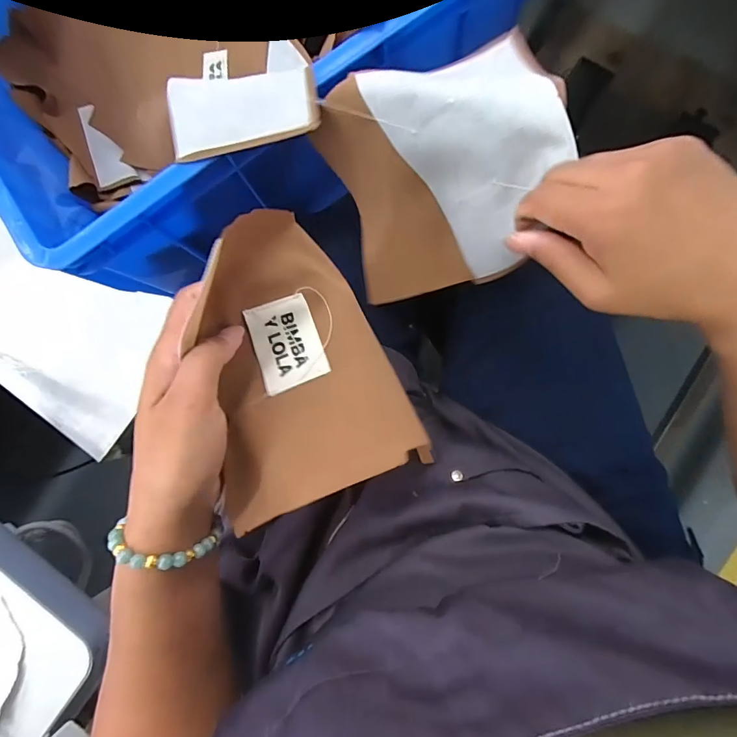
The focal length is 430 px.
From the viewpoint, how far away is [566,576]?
221mm

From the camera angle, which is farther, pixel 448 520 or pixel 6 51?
pixel 6 51

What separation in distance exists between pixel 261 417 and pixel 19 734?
447mm

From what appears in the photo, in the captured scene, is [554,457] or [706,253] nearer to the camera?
[706,253]

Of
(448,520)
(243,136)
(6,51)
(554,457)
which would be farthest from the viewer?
(6,51)

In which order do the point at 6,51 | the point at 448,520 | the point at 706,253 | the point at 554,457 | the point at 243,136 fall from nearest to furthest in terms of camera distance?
1. the point at 706,253
2. the point at 448,520
3. the point at 243,136
4. the point at 554,457
5. the point at 6,51

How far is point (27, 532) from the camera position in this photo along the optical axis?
1.822 ft

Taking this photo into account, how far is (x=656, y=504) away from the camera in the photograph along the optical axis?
0.36m

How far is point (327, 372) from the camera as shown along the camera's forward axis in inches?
10.37

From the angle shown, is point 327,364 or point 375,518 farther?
point 375,518

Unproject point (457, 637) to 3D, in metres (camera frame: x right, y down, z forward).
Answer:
(0.039, 0.116, 0.184)

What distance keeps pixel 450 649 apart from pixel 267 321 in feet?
0.65

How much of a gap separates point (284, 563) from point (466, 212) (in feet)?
0.96

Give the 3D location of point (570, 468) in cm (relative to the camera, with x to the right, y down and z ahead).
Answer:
(17.9, 8.9, 37.7)

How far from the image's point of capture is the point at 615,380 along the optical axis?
39.6 centimetres

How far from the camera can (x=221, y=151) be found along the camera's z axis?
1.149 ft

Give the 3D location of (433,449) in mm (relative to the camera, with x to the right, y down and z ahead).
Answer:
(52, 64, 338)

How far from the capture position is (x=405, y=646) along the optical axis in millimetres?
184

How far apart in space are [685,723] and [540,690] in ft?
0.18

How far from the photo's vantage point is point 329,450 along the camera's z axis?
248mm

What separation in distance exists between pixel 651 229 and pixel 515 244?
0.07m

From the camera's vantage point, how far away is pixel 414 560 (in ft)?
0.95

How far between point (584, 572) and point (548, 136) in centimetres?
24.2
